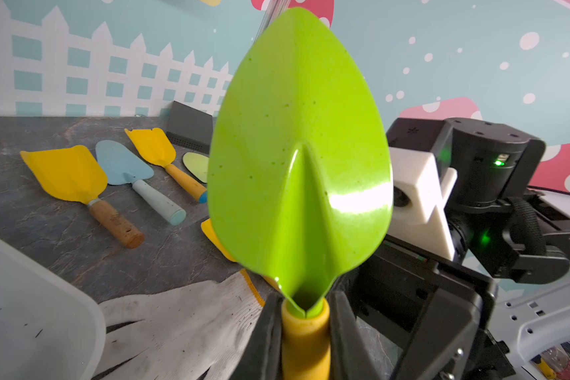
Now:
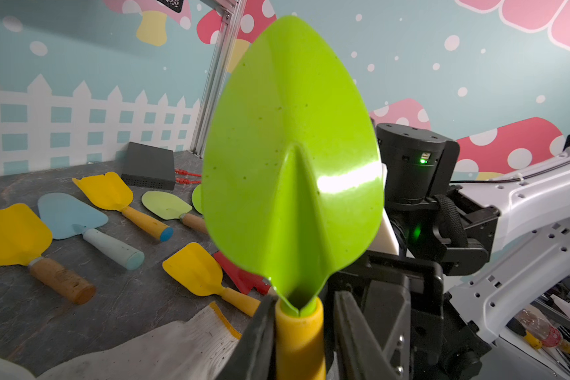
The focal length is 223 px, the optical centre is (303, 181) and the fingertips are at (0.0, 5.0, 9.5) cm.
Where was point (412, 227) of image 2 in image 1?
[477, 230]
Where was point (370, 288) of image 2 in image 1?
[435, 295]
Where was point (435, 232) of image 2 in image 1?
[506, 237]
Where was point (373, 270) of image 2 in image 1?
[440, 278]
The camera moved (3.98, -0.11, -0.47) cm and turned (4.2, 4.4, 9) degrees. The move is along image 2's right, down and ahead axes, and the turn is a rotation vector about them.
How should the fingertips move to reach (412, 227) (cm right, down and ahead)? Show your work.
Match in image 1: (477, 230)
Lens distortion: small
Corrected for the turn = (477, 230) rotated by (-4.2, -4.4, -9) degrees = (460, 219)
Disparity in x = 460 - 412 = 48 px
Pixels from centre = 460 - 303 = 157 px
Depth = (focal length · move right - pixels from centre · move ahead) / disparity = (223 · 3.98 - 157 · (-0.47)) / 48 = (887.54 - (-73.79)) / 48 = 961.33 / 48 = 20.0 cm
Right of the camera ≈ 9.8 cm
Down from the camera ≈ 3.9 cm
Offset = (right, down, depth) - fingertips = (9.8, 3.9, 20.0) - (0.0, 5.0, 9.5) = (9.8, -1.1, 10.5) cm
If I closed now, would that point be between the fingertips? no
